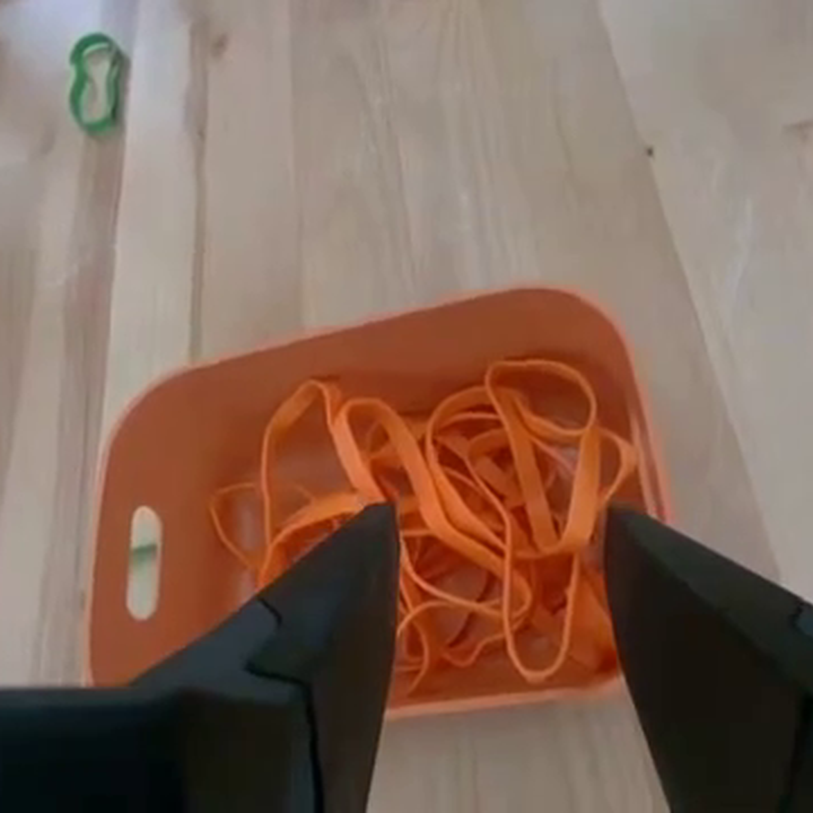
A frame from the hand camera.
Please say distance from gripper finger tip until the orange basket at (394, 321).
4.2 inches
